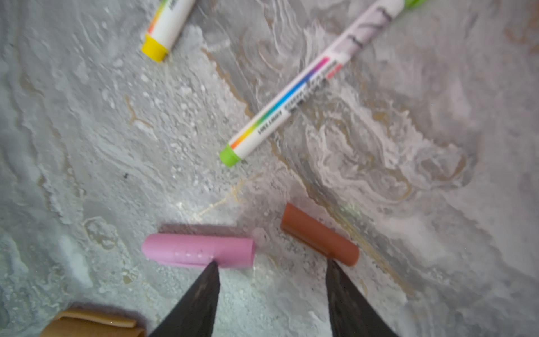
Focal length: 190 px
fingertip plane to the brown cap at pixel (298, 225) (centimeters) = 1
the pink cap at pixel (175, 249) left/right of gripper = left
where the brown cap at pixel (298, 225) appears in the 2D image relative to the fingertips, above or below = above
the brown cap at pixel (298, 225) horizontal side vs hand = right
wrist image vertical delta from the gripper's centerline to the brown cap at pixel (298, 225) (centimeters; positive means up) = 2
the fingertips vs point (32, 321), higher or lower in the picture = higher
